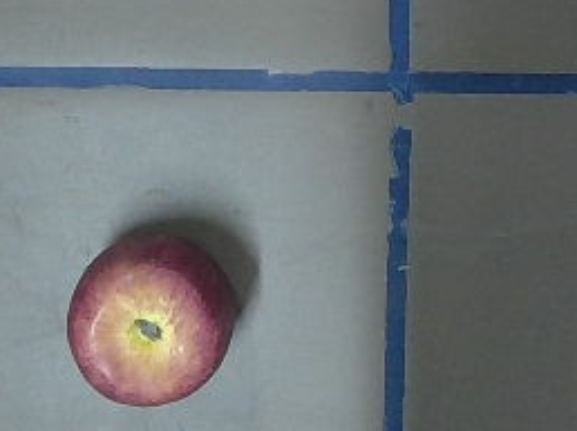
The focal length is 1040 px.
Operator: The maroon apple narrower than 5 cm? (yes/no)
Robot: No.
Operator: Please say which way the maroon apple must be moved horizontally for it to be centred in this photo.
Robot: Right.
